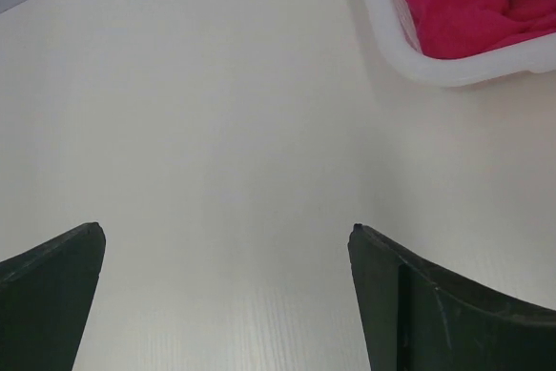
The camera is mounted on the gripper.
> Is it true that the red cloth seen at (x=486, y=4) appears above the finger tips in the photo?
yes
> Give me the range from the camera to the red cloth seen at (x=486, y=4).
approx. 25.7 cm
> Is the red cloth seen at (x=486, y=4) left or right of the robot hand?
right
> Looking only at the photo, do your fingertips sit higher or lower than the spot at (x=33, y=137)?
lower
